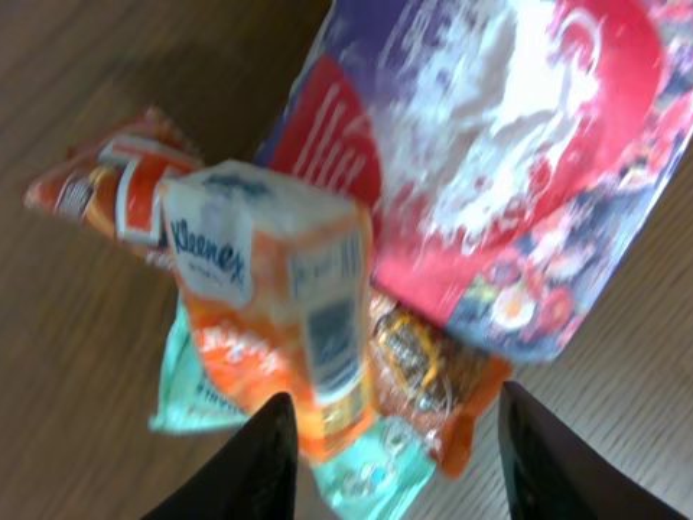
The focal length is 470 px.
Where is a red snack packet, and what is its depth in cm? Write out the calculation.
Position in the image: (96, 189)
Endpoints: (97, 230), (154, 107)
Size in pixels = sqrt((154 - 97)**2 + (230 - 107)**2) = 136 px
True size ~ 4.3 cm
Depth = focal length * true size / size in pixels = 470 * 4.3 / 136 = 14.9 cm
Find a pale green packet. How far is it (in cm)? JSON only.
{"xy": [195, 409], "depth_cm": 17.4}
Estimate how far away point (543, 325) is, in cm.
15.2
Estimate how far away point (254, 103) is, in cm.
20.3
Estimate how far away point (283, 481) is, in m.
0.083
